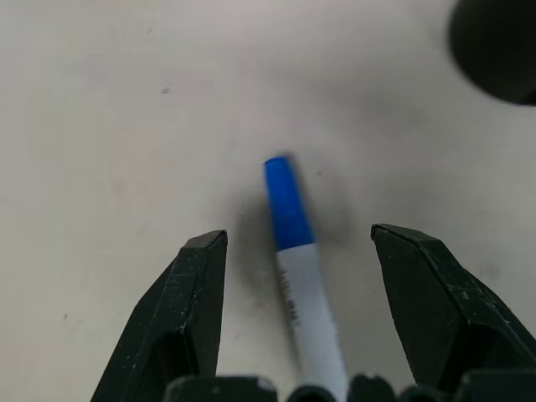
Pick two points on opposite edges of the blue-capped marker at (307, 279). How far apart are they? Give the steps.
Real size ≈ 1.3 cm
Opposite edges: (282, 285), (322, 276)
Size in pixels = √((322 - 282)² + (285 - 276)²) = 41 px
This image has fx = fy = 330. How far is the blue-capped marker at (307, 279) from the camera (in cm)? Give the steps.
Distance from the camera = focal length × real size / size in pixels = 330 × 1.3 / 41 = 10.5 cm
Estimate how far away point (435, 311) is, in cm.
6.9
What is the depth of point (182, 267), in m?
0.074
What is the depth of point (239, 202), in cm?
12.8
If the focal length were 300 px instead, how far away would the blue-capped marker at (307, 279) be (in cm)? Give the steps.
Distance from the camera = focal length × real size / size in pixels = 300 × 1.3 / 41 = 9.5 cm
